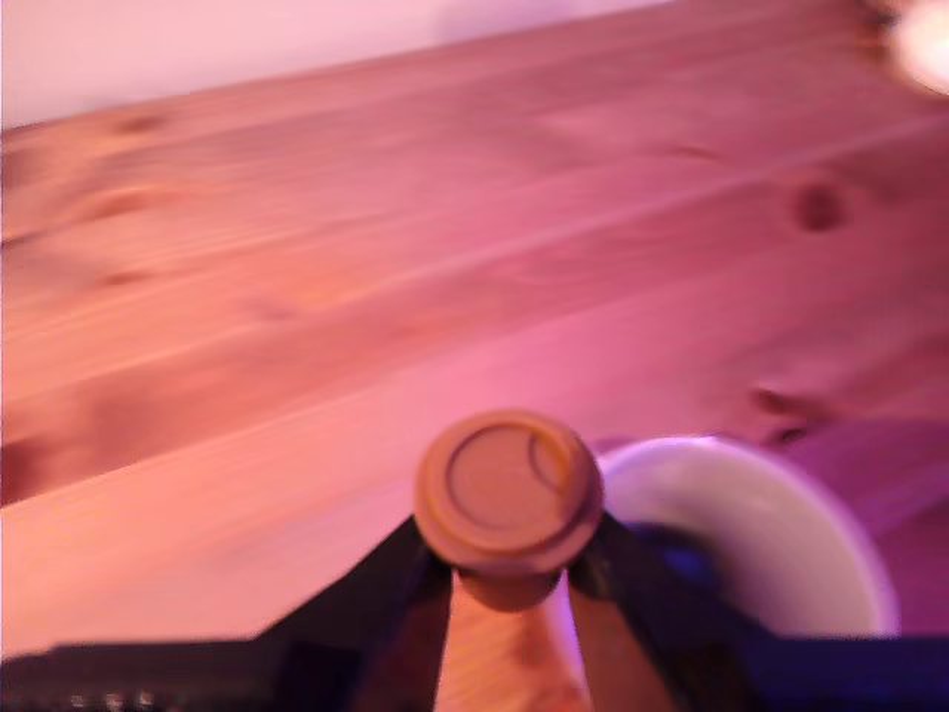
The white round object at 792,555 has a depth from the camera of 19.0 centimeters.
